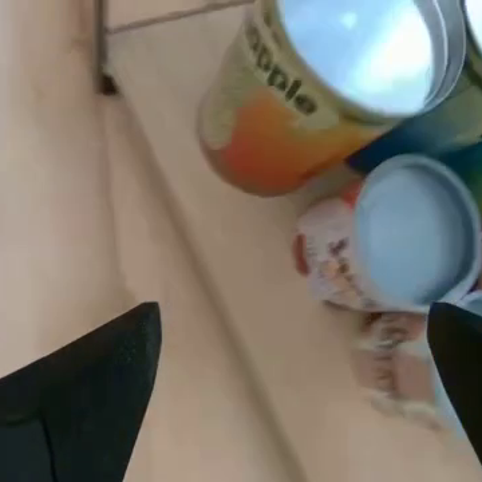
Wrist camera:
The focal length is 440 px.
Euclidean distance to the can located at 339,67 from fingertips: 7.7 centimeters
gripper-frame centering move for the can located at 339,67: right: 1.4 centimeters, up: 5.9 centimeters
